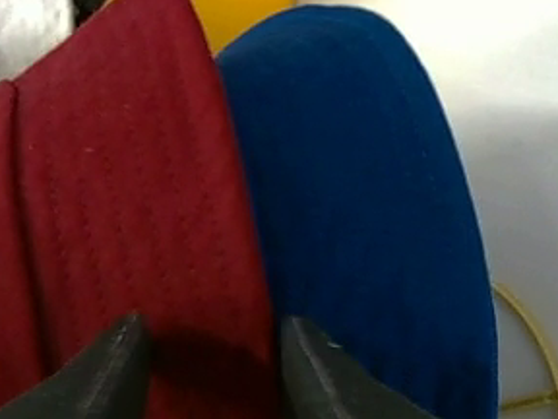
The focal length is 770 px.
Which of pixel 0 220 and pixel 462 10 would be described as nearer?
pixel 0 220

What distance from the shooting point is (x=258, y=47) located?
185mm

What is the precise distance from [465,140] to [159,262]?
0.224 meters

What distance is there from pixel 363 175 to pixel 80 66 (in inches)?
2.60

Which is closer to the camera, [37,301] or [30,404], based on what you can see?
[30,404]

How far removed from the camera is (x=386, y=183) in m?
0.166

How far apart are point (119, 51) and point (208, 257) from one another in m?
0.052

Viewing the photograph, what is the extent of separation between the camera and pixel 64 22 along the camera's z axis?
41.5 cm

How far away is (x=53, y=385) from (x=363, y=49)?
0.371ft

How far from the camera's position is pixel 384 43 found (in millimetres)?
184

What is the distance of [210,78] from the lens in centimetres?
15.0

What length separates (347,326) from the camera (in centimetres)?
15.1

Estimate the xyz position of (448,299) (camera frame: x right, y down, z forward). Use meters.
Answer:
(0.034, 0.018, 0.157)

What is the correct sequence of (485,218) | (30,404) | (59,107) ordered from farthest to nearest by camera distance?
1. (485,218)
2. (59,107)
3. (30,404)

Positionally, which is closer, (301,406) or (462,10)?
(301,406)

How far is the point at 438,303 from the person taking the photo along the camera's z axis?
15.6 cm

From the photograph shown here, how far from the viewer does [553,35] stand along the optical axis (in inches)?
12.36

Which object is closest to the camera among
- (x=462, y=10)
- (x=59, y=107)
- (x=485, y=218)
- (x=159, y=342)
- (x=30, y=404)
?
(x=30, y=404)

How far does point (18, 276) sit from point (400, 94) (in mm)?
93

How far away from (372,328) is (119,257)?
0.169ft

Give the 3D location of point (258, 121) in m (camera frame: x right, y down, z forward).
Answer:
(-0.005, -0.019, 0.167)

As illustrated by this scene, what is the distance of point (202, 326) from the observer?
0.451 ft

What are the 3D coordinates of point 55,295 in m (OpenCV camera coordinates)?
(-0.044, 0.017, 0.146)
